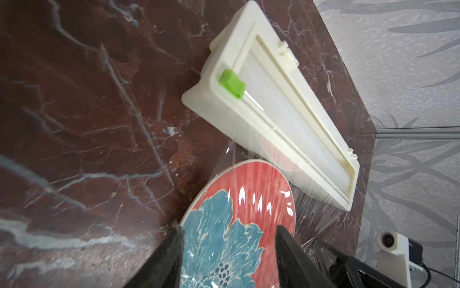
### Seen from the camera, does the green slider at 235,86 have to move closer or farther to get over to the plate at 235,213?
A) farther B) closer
A) farther

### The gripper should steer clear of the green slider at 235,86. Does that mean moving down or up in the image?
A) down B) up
A) down

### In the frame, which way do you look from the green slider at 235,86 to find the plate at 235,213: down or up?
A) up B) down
B) down

